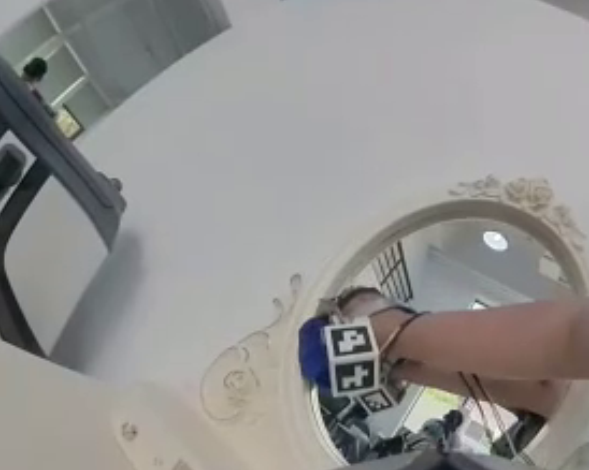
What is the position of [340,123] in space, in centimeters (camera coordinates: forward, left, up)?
(99.0, -12.3, 33.9)

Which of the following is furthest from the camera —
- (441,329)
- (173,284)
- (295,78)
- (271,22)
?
(271,22)

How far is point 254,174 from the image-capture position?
973mm

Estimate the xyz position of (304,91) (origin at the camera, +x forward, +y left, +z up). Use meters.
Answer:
(1.216, -0.011, 0.526)

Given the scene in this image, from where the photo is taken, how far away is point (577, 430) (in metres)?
0.278

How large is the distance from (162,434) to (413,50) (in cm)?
142.0

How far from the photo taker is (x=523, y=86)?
0.840 meters

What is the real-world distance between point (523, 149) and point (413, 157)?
285 mm

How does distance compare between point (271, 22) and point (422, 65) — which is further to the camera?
point (271, 22)

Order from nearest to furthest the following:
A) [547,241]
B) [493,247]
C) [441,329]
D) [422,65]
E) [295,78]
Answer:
[441,329]
[547,241]
[493,247]
[422,65]
[295,78]

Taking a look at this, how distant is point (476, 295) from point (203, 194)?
0.803 metres

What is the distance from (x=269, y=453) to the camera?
1.583 ft

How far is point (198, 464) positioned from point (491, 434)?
43.0 centimetres

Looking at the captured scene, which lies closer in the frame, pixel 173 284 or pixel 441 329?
pixel 441 329

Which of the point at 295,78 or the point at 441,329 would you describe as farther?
the point at 295,78

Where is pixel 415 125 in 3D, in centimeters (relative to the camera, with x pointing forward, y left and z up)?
(86.4, -31.7, 31.9)

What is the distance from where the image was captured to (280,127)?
1.094 meters

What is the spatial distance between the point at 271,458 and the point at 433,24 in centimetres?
173.2

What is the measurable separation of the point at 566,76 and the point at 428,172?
72.1 centimetres

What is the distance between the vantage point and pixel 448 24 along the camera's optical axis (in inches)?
51.25

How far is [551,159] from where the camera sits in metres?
0.621

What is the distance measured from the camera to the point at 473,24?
1247mm

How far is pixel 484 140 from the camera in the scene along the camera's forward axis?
0.738m
